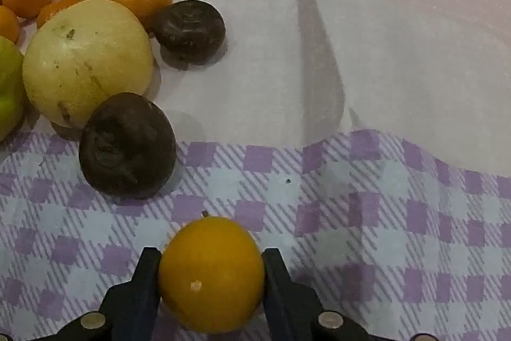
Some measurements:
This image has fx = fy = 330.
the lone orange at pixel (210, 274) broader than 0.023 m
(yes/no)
yes
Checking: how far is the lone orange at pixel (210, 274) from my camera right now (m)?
Estimated at 0.095 m.
